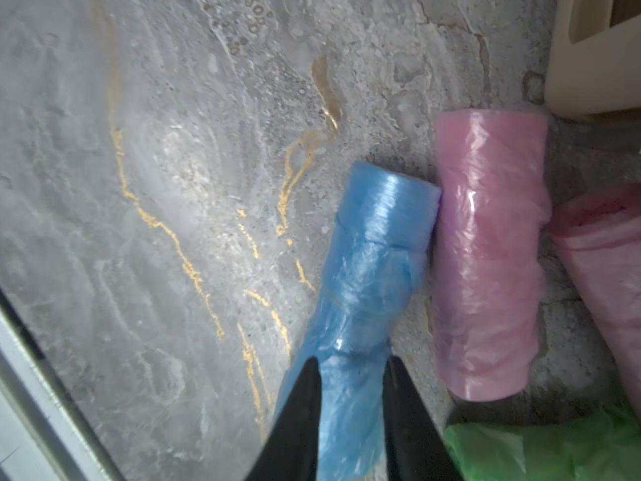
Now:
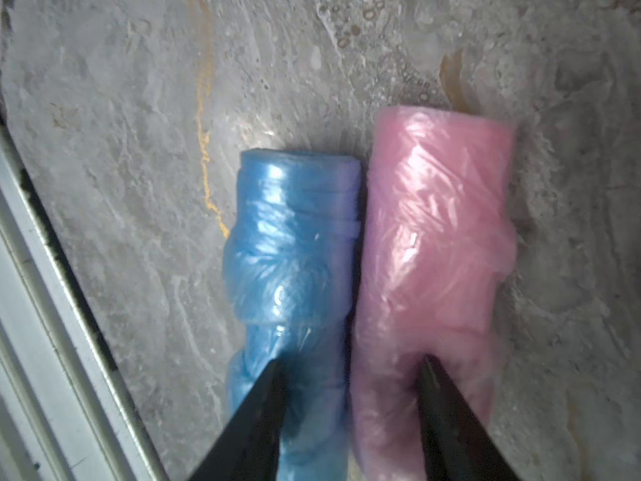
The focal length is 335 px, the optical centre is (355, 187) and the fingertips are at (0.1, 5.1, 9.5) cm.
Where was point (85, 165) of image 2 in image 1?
out of view
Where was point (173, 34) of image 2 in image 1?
[80, 46]
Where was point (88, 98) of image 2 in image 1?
out of view
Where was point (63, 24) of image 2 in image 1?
out of view
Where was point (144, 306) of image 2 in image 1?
[69, 293]
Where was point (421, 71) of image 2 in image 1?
[297, 72]
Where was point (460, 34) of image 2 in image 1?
[324, 42]
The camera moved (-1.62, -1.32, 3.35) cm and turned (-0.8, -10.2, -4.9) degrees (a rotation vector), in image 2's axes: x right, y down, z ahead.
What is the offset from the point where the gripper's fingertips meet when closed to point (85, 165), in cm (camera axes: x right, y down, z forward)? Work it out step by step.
Match in image 1: out of view, so can't triangulate
Estimated depth ≈ 13.2 cm
Right of the camera = (x − centre x) × depth ÷ focal length = (85 − 355) × 13.2 ÷ 335 = -10.6 cm
Down from the camera = (y − centre y) × depth ÷ focal length = (165 − 187) × 13.2 ÷ 335 = -0.9 cm
Offset = (right, down, depth) − fingertips = (-10.6, -0.9, 13.2) − (0.1, 5.1, 9.5) = (-10.7, -6.0, 3.7) cm
Between the fingers? no
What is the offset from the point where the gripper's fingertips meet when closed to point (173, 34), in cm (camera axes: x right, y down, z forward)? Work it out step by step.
Match in image 1: (80, 46)
Lens distortion: small
With the camera's turn undone = (80, 46) rotated by (0.8, 10.2, 4.9) degrees = (178, 39)
Parallax in x = 178 − 173 = 5 px, too small to triangulate
Estimated depth ≈ 12.1 cm
Right of the camera ≈ -6.6 cm
Down from the camera ≈ -5.1 cm
Offset = (right, down, depth) − fingertips = (-6.6, -5.1, 12.1) − (0.1, 5.1, 9.5) = (-6.7, -10.2, 2.6) cm
Between the fingers? no
